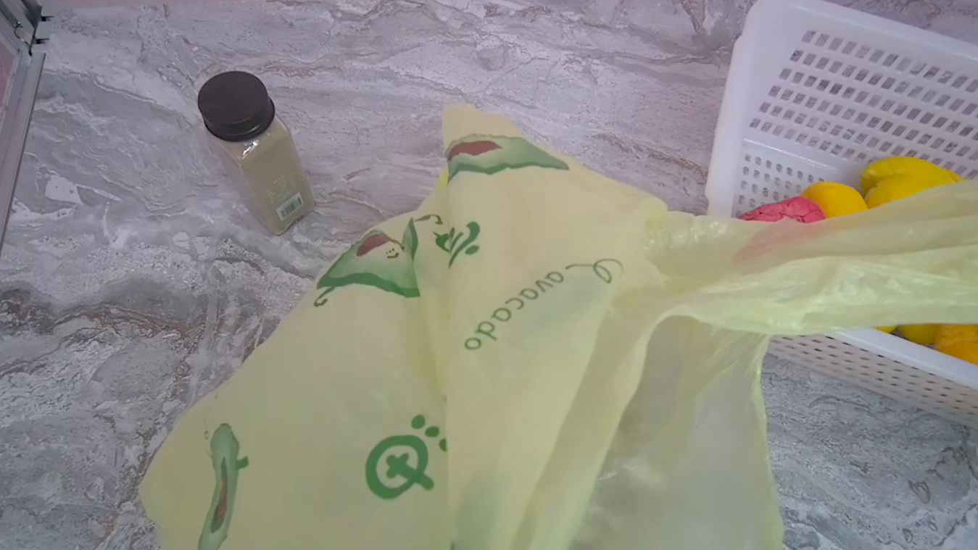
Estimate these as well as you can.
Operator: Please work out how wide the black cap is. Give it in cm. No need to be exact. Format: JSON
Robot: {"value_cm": 4}
